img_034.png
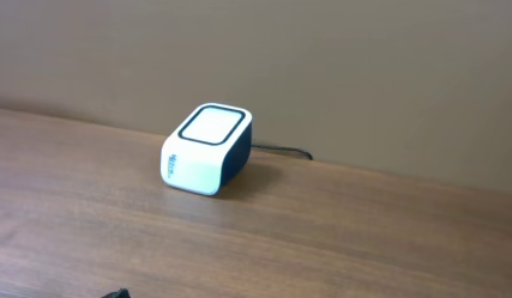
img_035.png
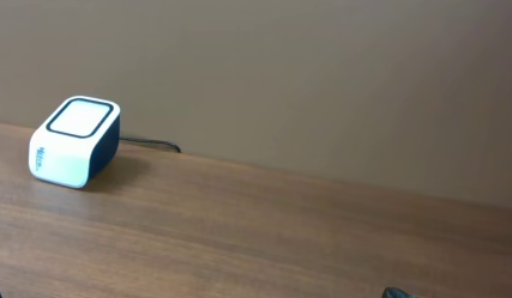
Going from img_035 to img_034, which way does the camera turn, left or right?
Left.

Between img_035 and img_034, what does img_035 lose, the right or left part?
Left.

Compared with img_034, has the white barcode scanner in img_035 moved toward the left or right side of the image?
Left.

